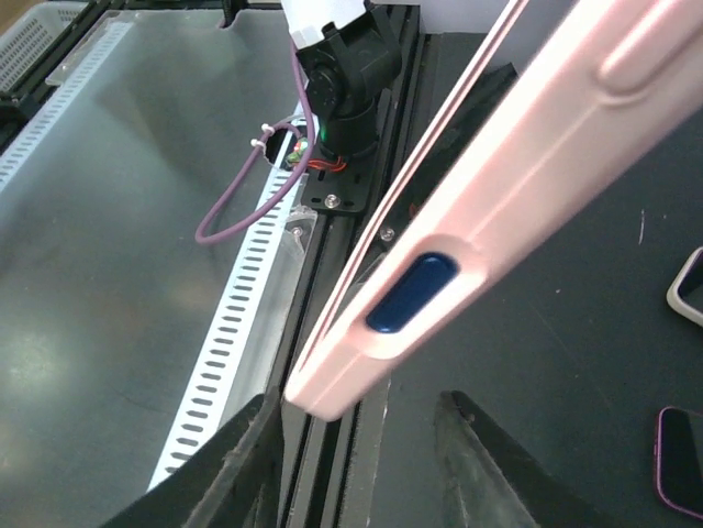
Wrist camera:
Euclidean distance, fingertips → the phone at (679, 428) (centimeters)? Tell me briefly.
The phone at (679, 428) sits 33.5 centimetres from the gripper's fingertips.
